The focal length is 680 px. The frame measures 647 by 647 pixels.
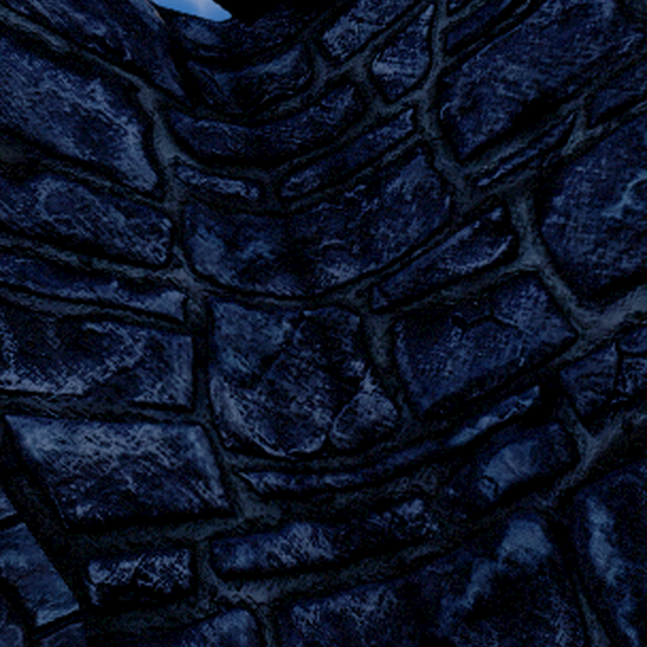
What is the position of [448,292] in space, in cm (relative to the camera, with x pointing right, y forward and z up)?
(51, 268, 12)

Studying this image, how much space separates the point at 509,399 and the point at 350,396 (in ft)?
2.16

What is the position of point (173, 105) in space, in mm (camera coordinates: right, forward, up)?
(-630, 3151, 958)

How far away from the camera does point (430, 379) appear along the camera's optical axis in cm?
266

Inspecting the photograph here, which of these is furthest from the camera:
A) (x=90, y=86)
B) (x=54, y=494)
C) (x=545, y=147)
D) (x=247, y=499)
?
(x=90, y=86)

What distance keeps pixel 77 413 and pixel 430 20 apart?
2.19m

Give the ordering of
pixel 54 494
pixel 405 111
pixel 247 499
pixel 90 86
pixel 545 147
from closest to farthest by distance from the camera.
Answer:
pixel 54 494
pixel 247 499
pixel 545 147
pixel 90 86
pixel 405 111

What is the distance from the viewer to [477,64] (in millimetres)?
2781

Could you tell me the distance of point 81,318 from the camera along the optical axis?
7.01 ft

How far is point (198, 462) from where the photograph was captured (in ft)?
7.15

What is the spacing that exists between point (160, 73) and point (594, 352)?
2.26m

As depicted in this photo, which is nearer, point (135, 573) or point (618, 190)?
point (135, 573)

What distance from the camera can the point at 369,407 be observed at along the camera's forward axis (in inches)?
107

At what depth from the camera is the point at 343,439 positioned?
105 inches

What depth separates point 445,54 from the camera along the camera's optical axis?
2.89 metres

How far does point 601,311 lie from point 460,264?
61cm

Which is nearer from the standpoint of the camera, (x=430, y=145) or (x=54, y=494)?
(x=54, y=494)

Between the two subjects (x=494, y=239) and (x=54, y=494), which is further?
(x=494, y=239)

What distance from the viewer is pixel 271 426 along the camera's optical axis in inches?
99.4

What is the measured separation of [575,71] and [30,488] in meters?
2.27

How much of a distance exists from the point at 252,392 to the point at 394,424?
22.4 inches

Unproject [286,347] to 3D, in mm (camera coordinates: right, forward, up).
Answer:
(-129, 2769, -98)

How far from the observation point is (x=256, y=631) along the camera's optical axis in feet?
6.58
